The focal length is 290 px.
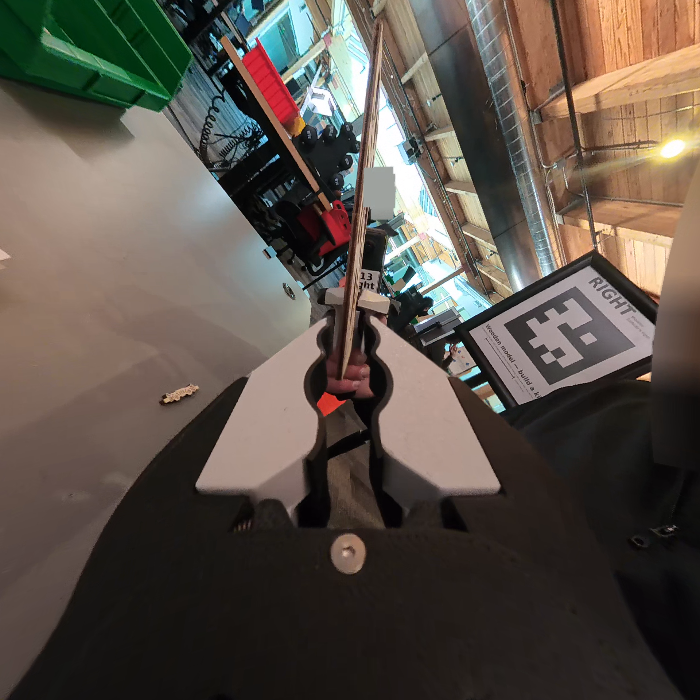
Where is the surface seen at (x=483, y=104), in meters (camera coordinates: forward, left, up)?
(3.343, -1.521, 2.799)

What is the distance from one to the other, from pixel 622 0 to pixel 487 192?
1.726 metres

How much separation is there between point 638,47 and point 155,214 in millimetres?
4031

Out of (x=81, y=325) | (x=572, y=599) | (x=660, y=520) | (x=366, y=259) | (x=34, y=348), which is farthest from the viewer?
(x=366, y=259)

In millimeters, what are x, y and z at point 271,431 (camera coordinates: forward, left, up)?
(76, 20, -21)

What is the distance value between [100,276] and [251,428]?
0.683 ft

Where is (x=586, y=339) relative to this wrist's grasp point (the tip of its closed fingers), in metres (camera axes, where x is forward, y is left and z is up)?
(0.404, -0.448, 0.004)

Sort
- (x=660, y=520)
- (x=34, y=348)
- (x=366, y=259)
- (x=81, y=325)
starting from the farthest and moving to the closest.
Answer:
(x=366, y=259)
(x=660, y=520)
(x=81, y=325)
(x=34, y=348)

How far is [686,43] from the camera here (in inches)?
83.13

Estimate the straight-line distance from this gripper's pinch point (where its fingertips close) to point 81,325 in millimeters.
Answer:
162

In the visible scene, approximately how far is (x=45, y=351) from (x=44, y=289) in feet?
0.137

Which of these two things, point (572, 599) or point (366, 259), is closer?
point (572, 599)

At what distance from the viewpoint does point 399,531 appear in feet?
0.171

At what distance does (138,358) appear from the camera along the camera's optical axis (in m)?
0.197

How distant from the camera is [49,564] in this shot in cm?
11.6

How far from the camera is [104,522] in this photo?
0.451 ft

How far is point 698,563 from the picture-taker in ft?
0.566

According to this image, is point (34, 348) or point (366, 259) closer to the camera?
point (34, 348)

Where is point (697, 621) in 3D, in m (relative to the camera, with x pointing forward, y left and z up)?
(0.156, -0.184, -0.144)

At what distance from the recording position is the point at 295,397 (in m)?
0.087

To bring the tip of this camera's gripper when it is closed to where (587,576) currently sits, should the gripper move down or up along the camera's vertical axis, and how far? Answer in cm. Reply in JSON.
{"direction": "down", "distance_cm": 5.4}

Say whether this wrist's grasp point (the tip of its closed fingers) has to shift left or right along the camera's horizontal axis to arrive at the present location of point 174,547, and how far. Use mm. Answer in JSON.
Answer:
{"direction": "left", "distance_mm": 32}

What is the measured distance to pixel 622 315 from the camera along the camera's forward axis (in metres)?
0.542

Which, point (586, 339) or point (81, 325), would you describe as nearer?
point (81, 325)

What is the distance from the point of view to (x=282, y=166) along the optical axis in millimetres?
2350

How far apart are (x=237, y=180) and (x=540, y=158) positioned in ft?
11.636
